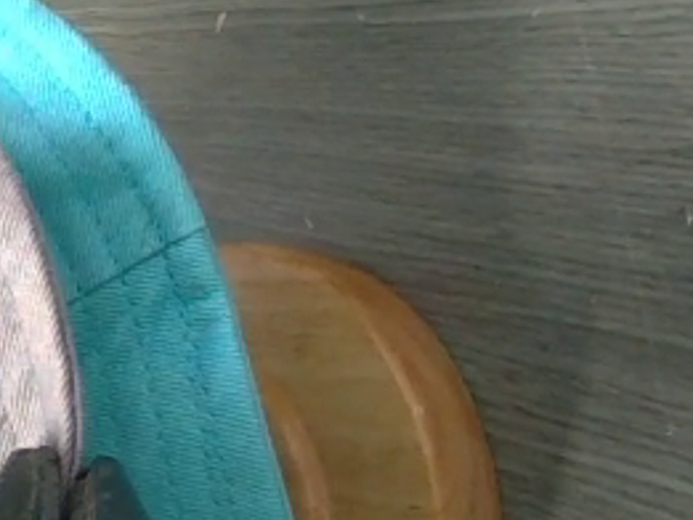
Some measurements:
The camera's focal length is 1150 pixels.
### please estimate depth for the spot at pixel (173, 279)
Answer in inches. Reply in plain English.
The z-distance from the camera to the spot at pixel (173, 279) is 6.3 in.

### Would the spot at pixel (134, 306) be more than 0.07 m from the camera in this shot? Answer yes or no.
yes

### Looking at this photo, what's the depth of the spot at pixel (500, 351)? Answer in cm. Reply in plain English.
Relative to the camera, the spot at pixel (500, 351) sits at a depth of 26.6 cm.

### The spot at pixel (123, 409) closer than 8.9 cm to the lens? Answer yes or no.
no

